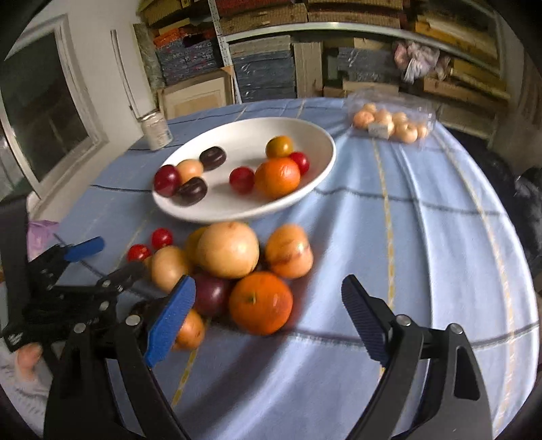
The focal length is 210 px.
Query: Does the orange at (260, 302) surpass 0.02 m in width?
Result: Yep.
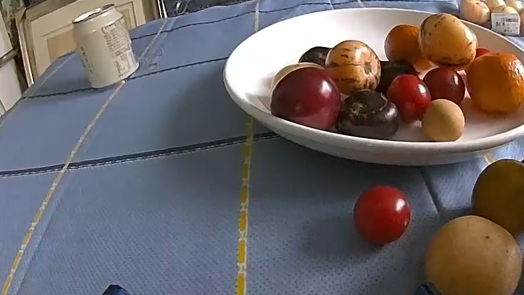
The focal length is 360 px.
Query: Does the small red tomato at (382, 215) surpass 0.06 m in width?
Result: Nope.
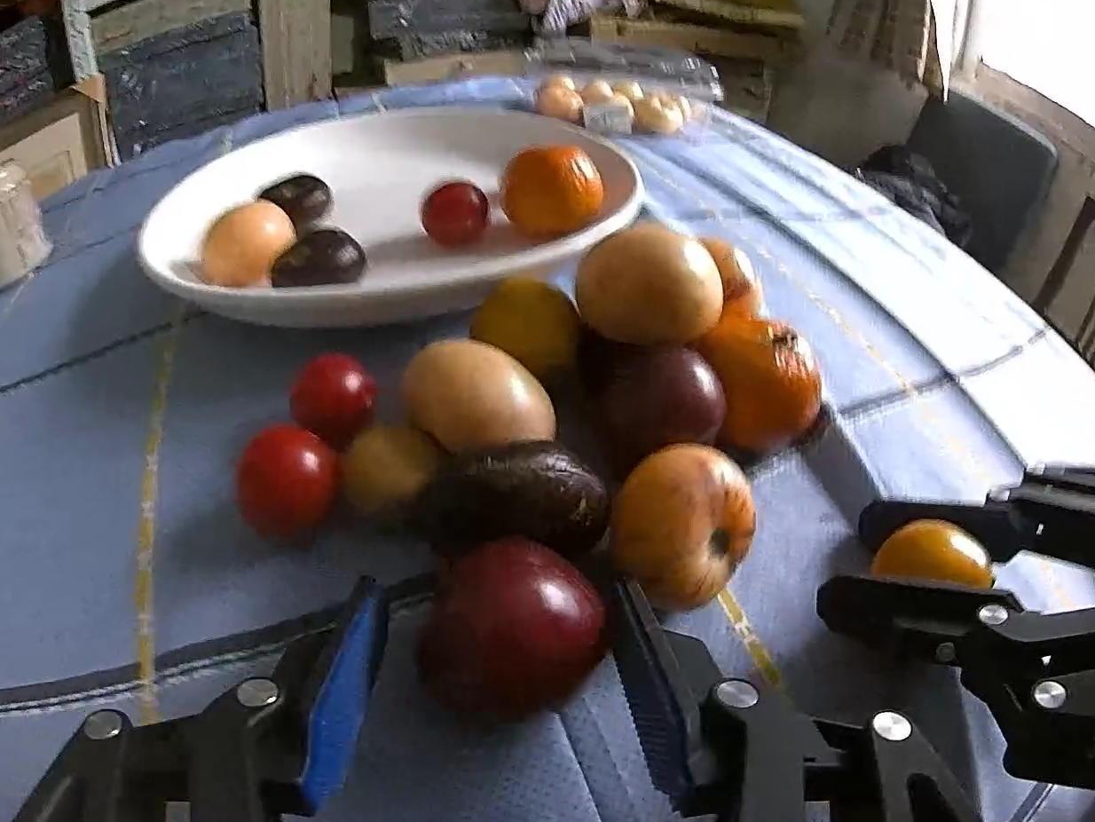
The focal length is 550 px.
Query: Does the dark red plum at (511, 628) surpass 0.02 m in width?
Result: Yep.
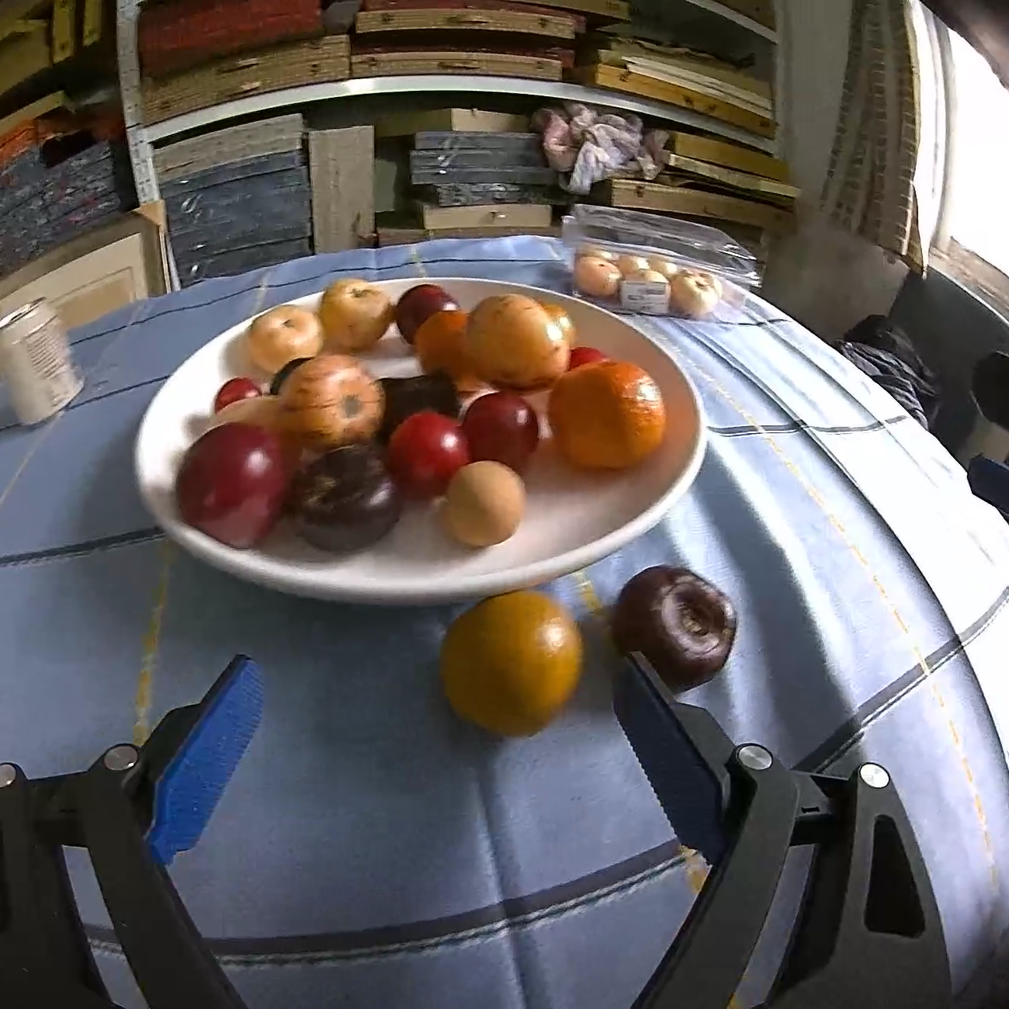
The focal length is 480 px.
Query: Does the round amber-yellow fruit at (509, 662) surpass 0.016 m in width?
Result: Yep.
